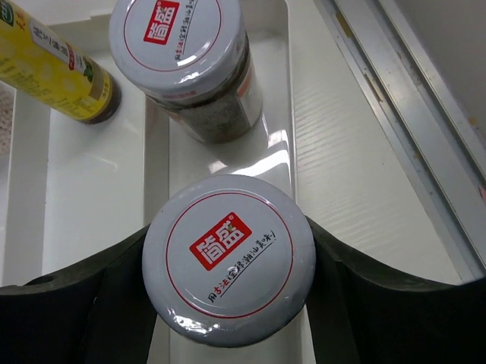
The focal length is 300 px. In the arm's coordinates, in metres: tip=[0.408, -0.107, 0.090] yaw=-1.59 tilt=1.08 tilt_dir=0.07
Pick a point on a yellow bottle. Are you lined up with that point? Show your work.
Yellow bottle: at (41, 64)
Spot straight below the gripper: (233, 222)
Offset right in the picture ≈ -0.101 m
Offset up in the picture ≈ 0.084 m
Picture right, in the arm's axes = (cos(yaw), sin(yaw)) = (cos(-1.59), sin(-1.59)) = (-0.019, -1.000)
Picture up, in the arm's axes = (-sin(yaw), cos(yaw)) = (1.000, -0.019)
Move = offset right × picture right + offset up × picture up = -0.101 × (-0.019, -1.000) + 0.084 × (1.000, -0.019) = (0.086, 0.099) m
New position = tip + move = (0.408, -0.107) + (0.086, 0.099) = (0.494, -0.008) m
Length of the move = √(0.086² + 0.099²) = 0.131 m
Lined up (within 0.02 m)? 0.131 ≥ 0.02, so no
